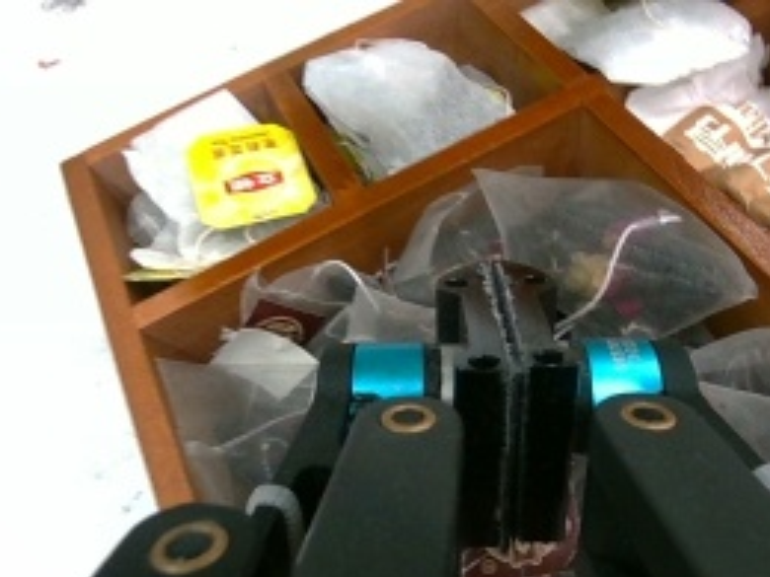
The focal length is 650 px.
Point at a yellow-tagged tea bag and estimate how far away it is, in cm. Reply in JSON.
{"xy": [253, 184], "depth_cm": 15.8}
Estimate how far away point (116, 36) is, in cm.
29.7
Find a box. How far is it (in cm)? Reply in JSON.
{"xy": [570, 131], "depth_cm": 15.7}
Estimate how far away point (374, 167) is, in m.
0.159
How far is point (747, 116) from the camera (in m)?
0.157
